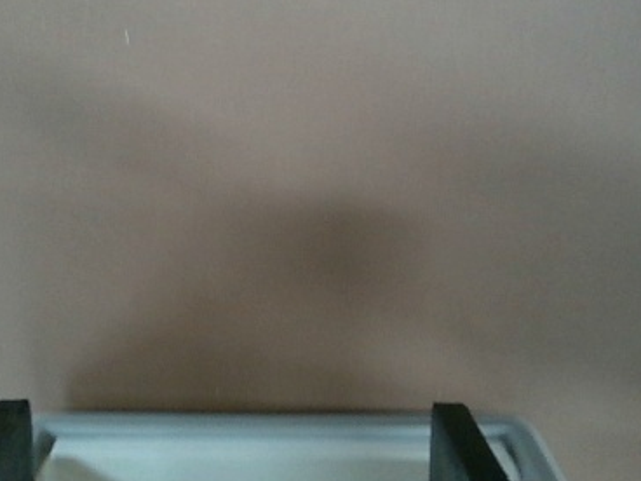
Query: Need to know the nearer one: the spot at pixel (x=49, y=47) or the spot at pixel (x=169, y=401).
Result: The spot at pixel (x=49, y=47).
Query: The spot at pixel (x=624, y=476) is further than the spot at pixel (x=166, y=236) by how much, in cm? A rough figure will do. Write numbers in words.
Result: Eight centimetres.
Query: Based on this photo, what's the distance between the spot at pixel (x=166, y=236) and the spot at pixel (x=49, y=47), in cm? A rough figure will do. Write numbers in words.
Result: Eleven centimetres.
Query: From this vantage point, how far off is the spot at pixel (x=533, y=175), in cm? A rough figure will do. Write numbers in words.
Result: Thirty-four centimetres.
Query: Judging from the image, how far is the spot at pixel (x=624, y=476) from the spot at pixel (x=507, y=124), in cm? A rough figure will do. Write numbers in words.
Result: Twenty-three centimetres.
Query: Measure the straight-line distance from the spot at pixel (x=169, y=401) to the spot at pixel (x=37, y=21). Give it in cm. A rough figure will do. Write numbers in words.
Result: Twenty-two centimetres.
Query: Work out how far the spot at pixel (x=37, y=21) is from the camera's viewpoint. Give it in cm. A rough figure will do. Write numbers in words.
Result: Twenty-nine centimetres.
